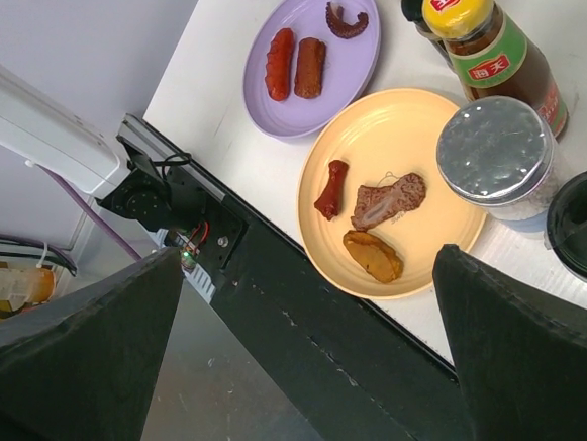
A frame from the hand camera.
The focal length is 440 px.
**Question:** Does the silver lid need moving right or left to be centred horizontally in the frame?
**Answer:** Left

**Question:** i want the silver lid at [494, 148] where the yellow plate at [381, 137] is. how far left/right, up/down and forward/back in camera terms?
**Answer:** 2.5 centimetres to the left, 3.8 centimetres up, 21.4 centimetres forward

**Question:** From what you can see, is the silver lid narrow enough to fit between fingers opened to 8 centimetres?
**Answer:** Yes

